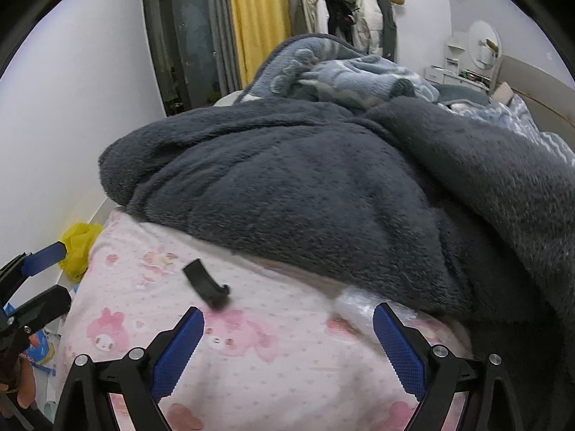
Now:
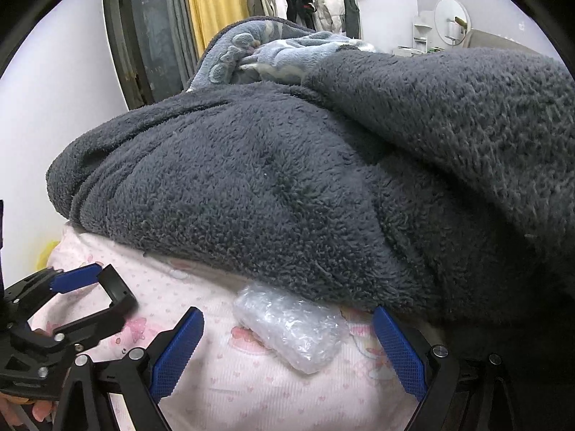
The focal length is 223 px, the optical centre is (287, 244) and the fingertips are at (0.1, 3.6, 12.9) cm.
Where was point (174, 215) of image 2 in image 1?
[291, 225]
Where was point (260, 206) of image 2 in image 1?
[368, 229]
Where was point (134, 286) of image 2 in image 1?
[221, 280]
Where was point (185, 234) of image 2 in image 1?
[300, 242]
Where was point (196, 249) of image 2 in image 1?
[304, 254]
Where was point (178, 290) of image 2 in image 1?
[270, 287]
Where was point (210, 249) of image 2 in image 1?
[322, 257]
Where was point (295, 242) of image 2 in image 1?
[390, 258]
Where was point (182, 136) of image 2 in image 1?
[282, 152]
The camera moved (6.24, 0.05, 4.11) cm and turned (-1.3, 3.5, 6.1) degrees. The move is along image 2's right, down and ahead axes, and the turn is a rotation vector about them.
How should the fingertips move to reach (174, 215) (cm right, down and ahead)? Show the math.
In image 1: (291, 225)
Lens distortion: too large to triangulate
Depth: about 12.8 cm
Right of the camera: about -7.3 cm
Down from the camera: about -1.8 cm
From the fingertips = (right, down, depth) - fingertips = (-7.3, -1.8, 12.8) - (0.1, 3.6, 12.9) = (-7.4, -5.4, -0.1) cm
Between the fingers? no
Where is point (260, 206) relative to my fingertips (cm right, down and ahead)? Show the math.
In image 1: (368, 229)
Lens distortion: small
With the camera's turn undone = (368, 229) rotated by (1.3, -3.5, -6.1) degrees = (351, 217)
Parallax in x = 351 - 260 = 91 px
Pixels from centre = 351 - 287 = 64 px
Depth = (focal length * move right - pixels from centre * move ahead) / parallax = (223 * 6.24 - 64 * 4.11) / 91 = (1391.52 - 263.04) / 91 = 1128.48 / 91 = 12.4 cm
Right of the camera = (x - centre x) * depth / focal length = (260 - 287) * 12.4 / 223 = -1.5 cm
Down from the camera = (y - centre y) * depth / focal length = (206 - 244) * 12.4 / 223 = -2.1 cm
From the fingertips = (right, down, depth) - fingertips = (-1.5, -2.1, 12.4) - (0.1, 3.6, 12.9) = (-1.6, -5.7, -0.5) cm
Between the fingers? no
